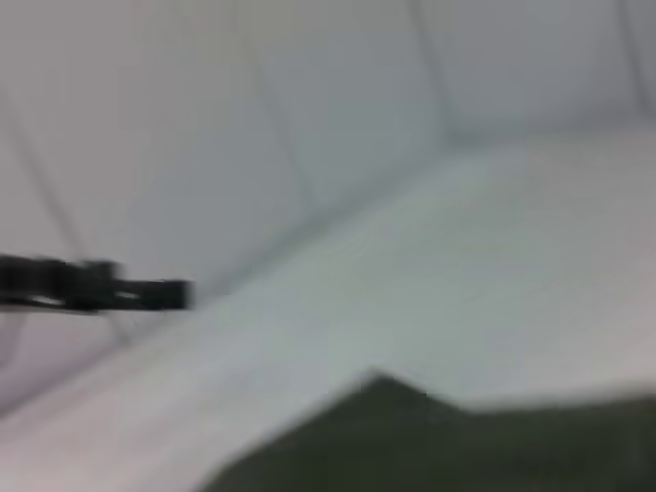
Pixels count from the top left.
distant one of the spot at column 129, row 196, the spot at column 371, row 437:
The spot at column 129, row 196.
depth excess of the spot at column 311, row 173 over the shirt at pixel column 462, row 440:
72.1 cm.
the shirt at pixel column 462, row 440 distance from the spot at column 35, row 183:
65.1 cm.
